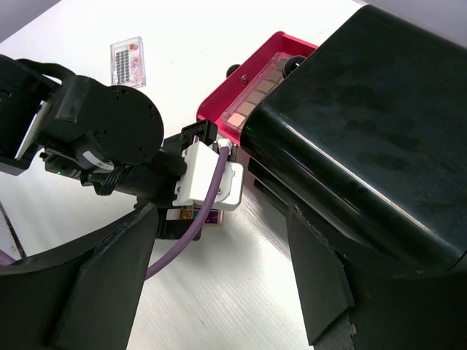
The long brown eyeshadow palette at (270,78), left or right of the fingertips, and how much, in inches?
The side offset from the fingertips to the long brown eyeshadow palette at (270,78) works out to 2.1 in to the right.
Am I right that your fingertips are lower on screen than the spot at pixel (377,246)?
No.
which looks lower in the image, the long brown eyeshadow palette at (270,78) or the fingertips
The fingertips are lower in the image.
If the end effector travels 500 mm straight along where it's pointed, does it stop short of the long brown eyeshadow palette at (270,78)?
no
